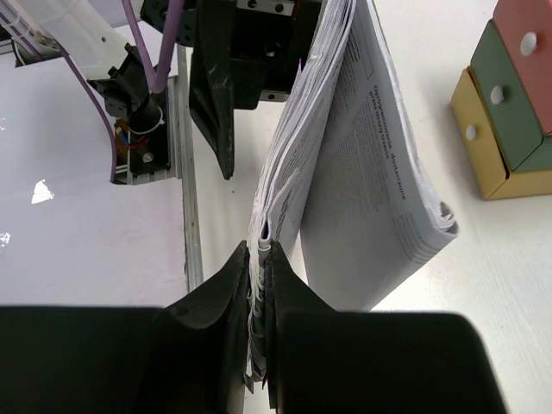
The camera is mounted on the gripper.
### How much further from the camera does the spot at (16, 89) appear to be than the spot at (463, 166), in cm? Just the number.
21.2

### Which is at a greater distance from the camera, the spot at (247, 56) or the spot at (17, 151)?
spot at (17, 151)

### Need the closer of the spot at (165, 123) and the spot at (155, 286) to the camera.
spot at (155, 286)

